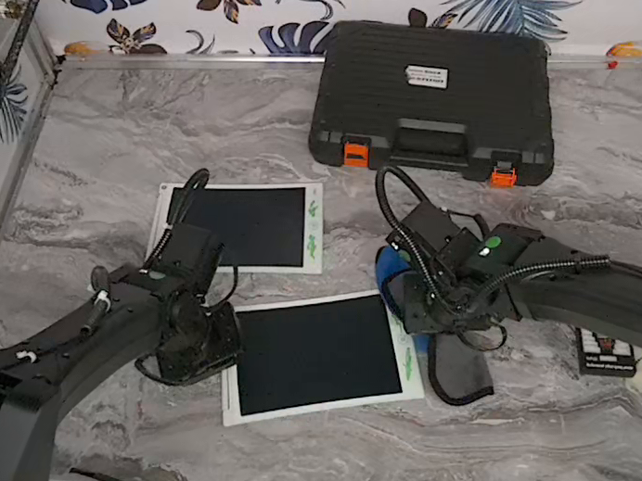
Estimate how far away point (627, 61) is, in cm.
127.5
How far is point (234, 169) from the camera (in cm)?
109.6
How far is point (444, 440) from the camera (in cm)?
83.9
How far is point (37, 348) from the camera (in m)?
0.506
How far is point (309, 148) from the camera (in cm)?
107.8
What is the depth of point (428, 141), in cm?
106.7
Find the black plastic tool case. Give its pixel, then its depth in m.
(412, 96), 1.109 m
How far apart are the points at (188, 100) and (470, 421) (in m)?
0.684
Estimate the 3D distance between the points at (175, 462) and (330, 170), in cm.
46.3
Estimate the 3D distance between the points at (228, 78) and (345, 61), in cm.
22.1
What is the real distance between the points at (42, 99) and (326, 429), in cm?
78.9
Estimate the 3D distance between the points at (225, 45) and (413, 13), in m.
0.348
